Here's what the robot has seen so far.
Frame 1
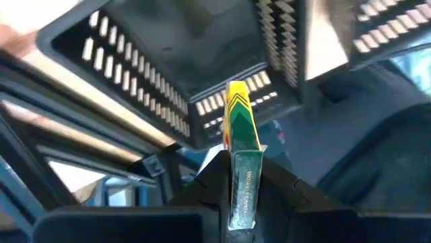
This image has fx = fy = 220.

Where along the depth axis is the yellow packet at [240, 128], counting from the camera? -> 9.1 centimeters
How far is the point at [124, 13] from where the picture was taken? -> 13.7 centimeters
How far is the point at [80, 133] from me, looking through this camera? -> 21.6 centimeters
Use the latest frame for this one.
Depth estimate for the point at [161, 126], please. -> 17.1 centimeters
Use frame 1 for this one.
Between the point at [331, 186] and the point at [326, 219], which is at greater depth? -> the point at [331, 186]
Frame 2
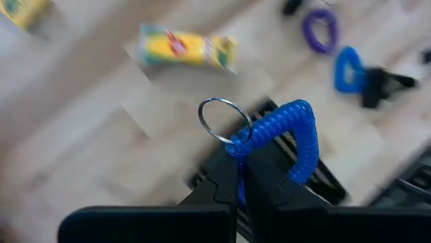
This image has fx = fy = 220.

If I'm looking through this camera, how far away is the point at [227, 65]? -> 22.9 centimeters
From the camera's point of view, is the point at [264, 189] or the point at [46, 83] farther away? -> the point at [46, 83]
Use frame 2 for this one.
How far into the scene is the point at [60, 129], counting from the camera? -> 22.2 centimeters
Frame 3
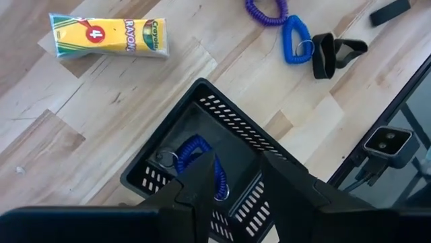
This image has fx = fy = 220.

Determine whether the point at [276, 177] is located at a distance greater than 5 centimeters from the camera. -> yes
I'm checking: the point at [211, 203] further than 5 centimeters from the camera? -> yes
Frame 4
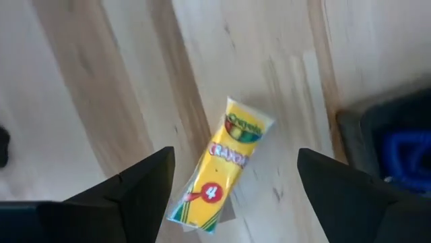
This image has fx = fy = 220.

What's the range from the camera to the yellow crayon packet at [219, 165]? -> 14.2 centimeters
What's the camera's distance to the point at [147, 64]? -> 15.2 centimeters
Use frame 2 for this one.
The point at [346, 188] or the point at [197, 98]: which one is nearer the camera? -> the point at [197, 98]
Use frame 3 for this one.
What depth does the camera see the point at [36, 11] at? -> 19.5 centimeters
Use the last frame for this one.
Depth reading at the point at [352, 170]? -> 8.0 centimeters
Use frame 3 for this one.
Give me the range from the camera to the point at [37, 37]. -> 19.7 centimeters
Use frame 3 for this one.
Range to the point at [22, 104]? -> 20.1 centimeters
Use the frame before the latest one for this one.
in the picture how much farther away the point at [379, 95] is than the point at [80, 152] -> 10.5 centimeters
